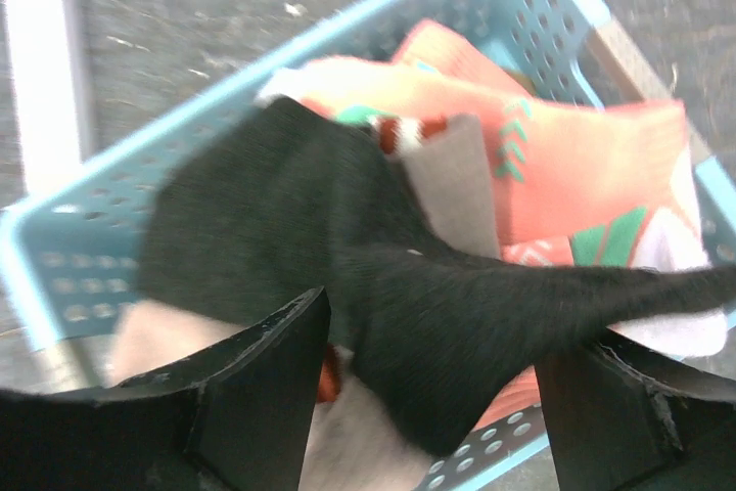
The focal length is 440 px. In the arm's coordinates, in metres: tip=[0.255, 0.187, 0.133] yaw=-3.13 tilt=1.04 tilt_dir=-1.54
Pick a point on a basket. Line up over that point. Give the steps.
Basket: pixel (71, 232)
Going straight down, the gripper lands at: (426, 296)
Error right in the picture: about -0.183 m
Error up in the picture: about 0.034 m
Picture right, in the arm's axes = (cos(yaw), sin(yaw)) = (cos(-3.13), sin(-3.13)) = (-1.000, -0.012)
Picture up, in the arm's axes = (-sin(yaw), cos(yaw)) = (0.012, -1.000)
Move = error right * picture right + error up * picture up = -0.183 * (-1.000, -0.012) + 0.034 * (0.012, -1.000) = (0.183, -0.032) m
Goal = tip + move = (0.255, 0.187) + (0.183, -0.032) = (0.438, 0.155) m
Distance to move = sqrt(0.183^2 + (-0.032)^2) = 0.186 m
Lined up before moving (within 0.02 m)? 0.186 >= 0.02, so no
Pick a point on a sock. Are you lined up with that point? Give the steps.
Sock: pixel (434, 50)
Going straight down, the gripper lands at: (426, 296)
Error right in the picture: about 0.001 m
Error up in the picture: about 0.116 m
Picture right, in the arm's axes = (cos(yaw), sin(yaw)) = (cos(-3.13), sin(-3.13)) = (-1.000, -0.012)
Picture up, in the arm's axes = (-sin(yaw), cos(yaw)) = (0.012, -1.000)
Move = error right * picture right + error up * picture up = 0.001 * (-1.000, -0.012) + 0.116 * (0.012, -1.000) = (0.000, -0.116) m
Goal = tip + move = (0.255, 0.187) + (0.000, -0.116) = (0.255, 0.071) m
Distance to move = sqrt(0.000^2 + (-0.116)^2) = 0.116 m
Lined up (within 0.02 m)? 0.116 >= 0.02, so no
